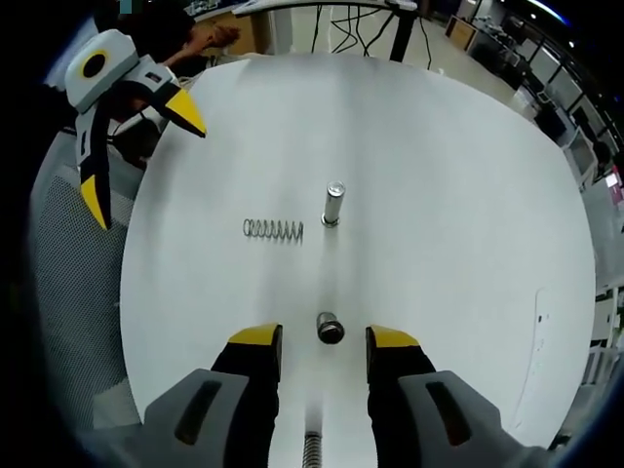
**Question:** Measure the loose spring at (273,228) to the bare metal pin at (332,202), straight line. Use centimeters. Roughly is fine. Reply in plain English.
**Answer:** About 7 cm.

**Question:** Measure the spot at (446,256) to the spot at (287,245), straight line. Use centimeters. Roughly is fine. Reply in plain English.
**Answer:** About 16 cm.

**Question:** Measure the spot at (293,216) to the spot at (412,388), straight line. Use centimeters. Roughly is fine. Reply in plain English.
**Answer:** About 16 cm.

